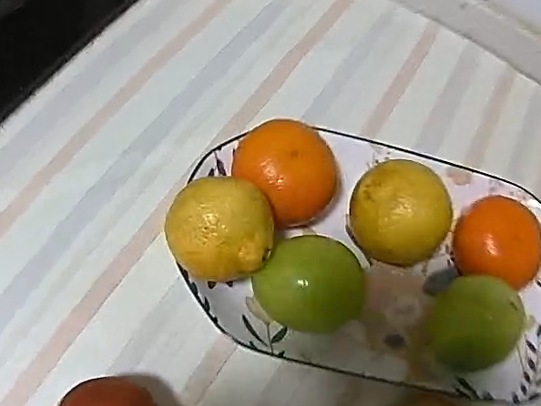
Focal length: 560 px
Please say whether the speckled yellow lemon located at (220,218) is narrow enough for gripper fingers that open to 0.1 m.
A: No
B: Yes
B: Yes
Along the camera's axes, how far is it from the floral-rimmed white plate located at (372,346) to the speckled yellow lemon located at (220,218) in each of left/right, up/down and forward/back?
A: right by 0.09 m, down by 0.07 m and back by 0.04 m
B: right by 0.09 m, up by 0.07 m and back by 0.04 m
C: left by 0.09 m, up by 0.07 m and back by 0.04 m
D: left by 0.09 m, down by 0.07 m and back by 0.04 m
C: left by 0.09 m, up by 0.07 m and back by 0.04 m
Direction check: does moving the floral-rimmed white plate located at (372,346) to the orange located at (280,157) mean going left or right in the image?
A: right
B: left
B: left
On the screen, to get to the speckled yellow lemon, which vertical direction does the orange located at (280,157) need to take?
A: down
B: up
A: down
